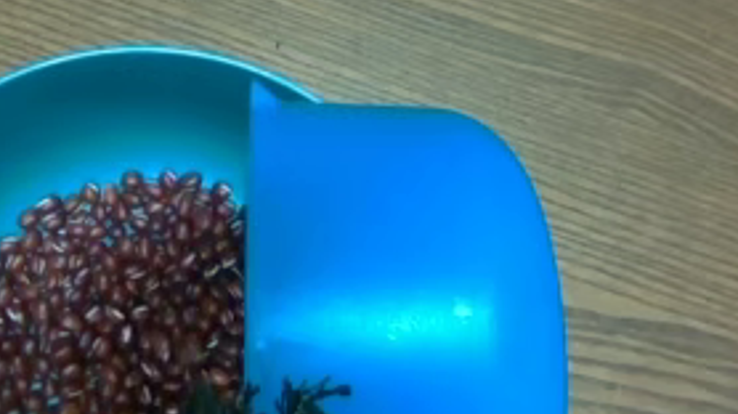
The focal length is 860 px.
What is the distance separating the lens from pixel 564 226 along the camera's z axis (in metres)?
0.358

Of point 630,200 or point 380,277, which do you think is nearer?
point 380,277

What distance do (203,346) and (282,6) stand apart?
5.94 inches

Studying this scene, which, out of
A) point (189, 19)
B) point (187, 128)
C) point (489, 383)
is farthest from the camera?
point (189, 19)

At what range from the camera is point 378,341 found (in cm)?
11.3

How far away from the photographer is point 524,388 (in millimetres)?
117

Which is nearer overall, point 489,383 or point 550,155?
point 489,383

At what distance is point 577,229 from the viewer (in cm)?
36.0

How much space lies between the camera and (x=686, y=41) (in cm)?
38.8

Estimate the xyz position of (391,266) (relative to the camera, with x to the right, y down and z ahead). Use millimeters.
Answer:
(3, 8, 116)

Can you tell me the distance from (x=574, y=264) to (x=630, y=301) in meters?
0.026

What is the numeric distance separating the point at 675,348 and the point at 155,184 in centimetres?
21.6

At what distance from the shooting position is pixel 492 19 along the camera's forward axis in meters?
0.369

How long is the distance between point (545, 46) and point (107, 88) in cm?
20.3

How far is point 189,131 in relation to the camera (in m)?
0.266

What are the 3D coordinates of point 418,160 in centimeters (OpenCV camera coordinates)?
(0.7, -0.7, 12.7)

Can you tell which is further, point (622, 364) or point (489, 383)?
point (622, 364)

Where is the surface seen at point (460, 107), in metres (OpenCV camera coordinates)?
(0.037, -0.041, 0.358)

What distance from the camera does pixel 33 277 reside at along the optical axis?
260 mm

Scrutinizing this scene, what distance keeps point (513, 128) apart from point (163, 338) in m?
0.173

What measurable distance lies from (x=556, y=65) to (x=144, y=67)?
19.9cm

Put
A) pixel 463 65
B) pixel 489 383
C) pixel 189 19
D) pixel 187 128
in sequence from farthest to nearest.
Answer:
pixel 463 65 > pixel 189 19 > pixel 187 128 > pixel 489 383

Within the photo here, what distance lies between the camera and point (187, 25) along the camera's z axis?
0.337 m
